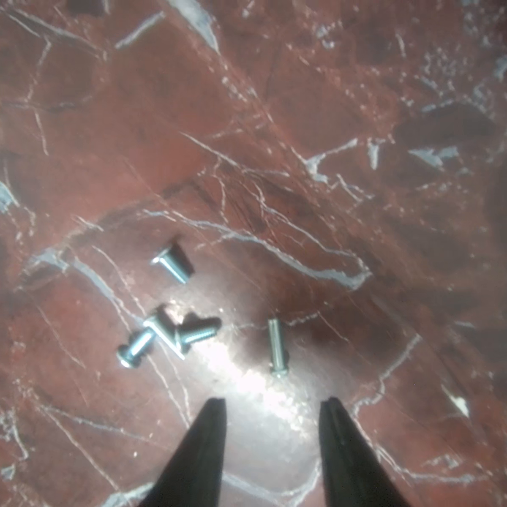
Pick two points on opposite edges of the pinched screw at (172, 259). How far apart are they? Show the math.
Physical size ≈ 1.4 cm
Edges: (160, 252), (190, 271)
Apparent size = √((190 - 160)² + (271 - 252)²) = 36 px
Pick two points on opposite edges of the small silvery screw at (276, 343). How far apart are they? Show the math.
Physical size ≈ 2.4 cm
Edges: (275, 318), (279, 377)
Apparent size = √((279 - 275)² + (377 - 318)²) = 59 px
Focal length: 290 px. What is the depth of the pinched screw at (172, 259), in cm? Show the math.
Distance from the camera = focal length × physical size / apparent size = 290 × 1.4 / 36 = 11.3 cm
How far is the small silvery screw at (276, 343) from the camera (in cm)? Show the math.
Distance from the camera = focal length × physical size / apparent size = 290 × 2.4 / 59 = 11.8 cm
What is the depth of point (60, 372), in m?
0.13
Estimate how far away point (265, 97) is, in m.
0.11
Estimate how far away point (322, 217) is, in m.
0.11
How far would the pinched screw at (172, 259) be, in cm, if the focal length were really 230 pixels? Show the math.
Distance from the camera = focal length × physical size / apparent size = 230 × 1.4 / 36 = 8.9 cm
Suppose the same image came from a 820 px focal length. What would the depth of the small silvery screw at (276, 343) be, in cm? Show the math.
Distance from the camera = focal length × physical size / apparent size = 820 × 2.4 / 59 = 33.4 cm
